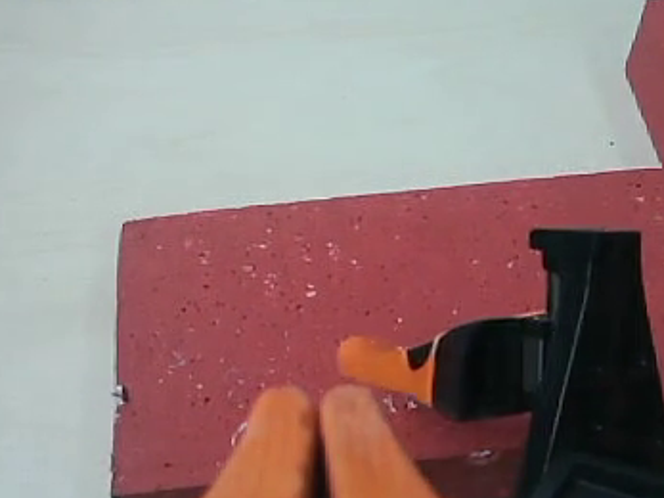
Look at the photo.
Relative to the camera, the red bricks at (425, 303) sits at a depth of 36.6cm.
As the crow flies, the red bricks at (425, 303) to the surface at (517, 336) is 9.9cm.
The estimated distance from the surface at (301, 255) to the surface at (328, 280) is 1.6cm.
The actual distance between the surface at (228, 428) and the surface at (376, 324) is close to 6.9cm.
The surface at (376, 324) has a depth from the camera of 36.0cm.
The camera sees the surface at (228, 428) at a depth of 33.2cm.
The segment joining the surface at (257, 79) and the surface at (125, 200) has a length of 10.7cm.
